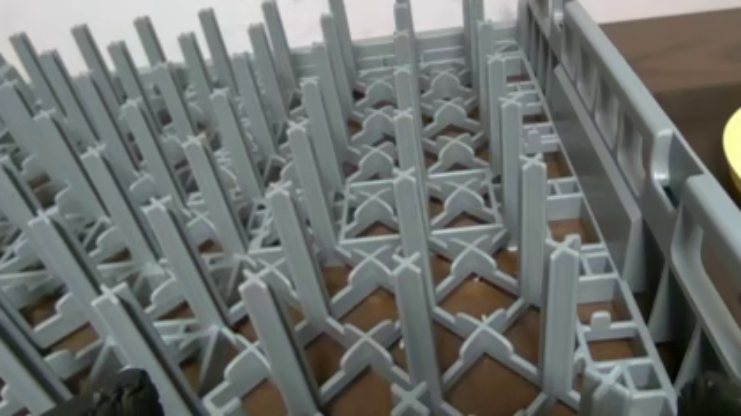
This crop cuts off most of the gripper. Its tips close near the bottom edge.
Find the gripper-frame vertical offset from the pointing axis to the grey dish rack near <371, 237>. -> down by 3.5 in
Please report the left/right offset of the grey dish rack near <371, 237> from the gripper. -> left by 0.9 in
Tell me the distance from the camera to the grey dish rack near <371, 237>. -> 12.7 in
